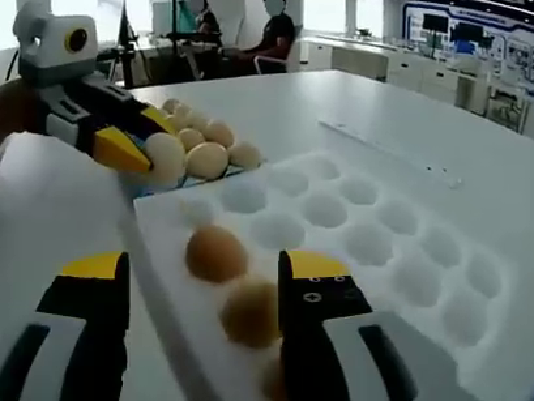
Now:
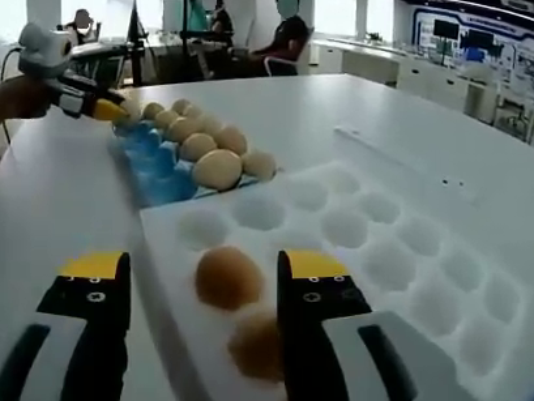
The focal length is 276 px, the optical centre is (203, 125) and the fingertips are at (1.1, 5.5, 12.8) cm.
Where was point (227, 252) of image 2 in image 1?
[214, 231]
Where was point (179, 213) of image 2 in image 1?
[170, 201]
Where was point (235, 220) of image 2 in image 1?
[222, 205]
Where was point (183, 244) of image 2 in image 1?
[175, 230]
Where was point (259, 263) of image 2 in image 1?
[244, 241]
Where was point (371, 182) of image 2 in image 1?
[351, 169]
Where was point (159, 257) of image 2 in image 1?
[154, 245]
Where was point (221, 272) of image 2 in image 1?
[208, 247]
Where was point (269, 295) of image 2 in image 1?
[254, 269]
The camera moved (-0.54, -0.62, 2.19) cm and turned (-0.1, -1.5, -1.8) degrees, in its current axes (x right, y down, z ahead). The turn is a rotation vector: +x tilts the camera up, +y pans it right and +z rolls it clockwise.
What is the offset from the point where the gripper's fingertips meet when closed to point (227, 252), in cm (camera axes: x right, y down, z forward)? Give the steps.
Same point in image 1: (214, 231)
Lens distortion: too large to triangulate
Depth by eye ≈ 15.5 cm
Right of the camera ≈ 1.4 cm
Down from the camera ≈ 7.8 cm
From the fingertips = (right, down, depth) - fingertips = (1.4, 7.8, 15.5) - (1.1, 5.5, 12.8) = (0.3, 2.3, 2.7) cm
Between the fingers? no
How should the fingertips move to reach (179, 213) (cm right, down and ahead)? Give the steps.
Same point in image 1: (170, 201)
Lens distortion: too large to triangulate
Depth by eye ≈ 22.0 cm
Right of the camera ≈ -2.0 cm
Down from the camera ≈ 7.3 cm
From the fingertips = (right, down, depth) - fingertips = (-2.0, 7.3, 22.0) - (1.1, 5.5, 12.8) = (-3.1, 1.8, 9.2) cm
Between the fingers? no
